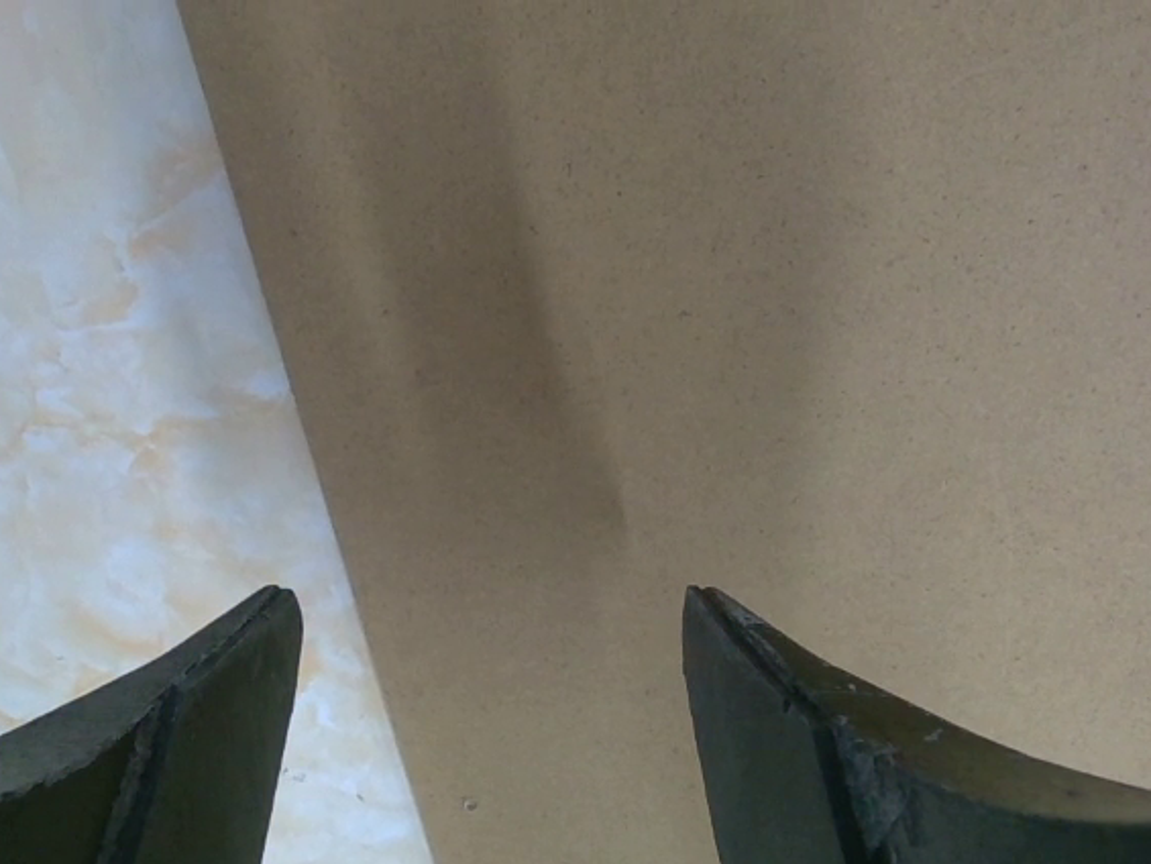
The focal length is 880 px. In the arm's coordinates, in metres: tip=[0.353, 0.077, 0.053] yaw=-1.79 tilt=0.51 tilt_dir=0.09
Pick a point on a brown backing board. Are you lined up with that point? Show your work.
Brown backing board: at (801, 304)
Where the gripper would land: (517, 521)
Offset right in the image: about 0.050 m
Offset up in the image: about 0.047 m
Image right, in the arm's axes = (cos(yaw), sin(yaw)) = (cos(-1.79), sin(-1.79)) = (-0.217, -0.976)
Image up, in the arm's axes = (-sin(yaw), cos(yaw)) = (0.976, -0.217)
Move = offset right * image right + offset up * image up = 0.050 * (-0.217, -0.976) + 0.047 * (0.976, -0.217) = (0.035, -0.059) m
Goal = tip + move = (0.353, 0.077) + (0.035, -0.059) = (0.388, 0.018) m
Length of the move = sqrt(0.035^2 + (-0.059)^2) = 0.069 m
Lined up (within 0.02 m)? 0.069 >= 0.02, so no
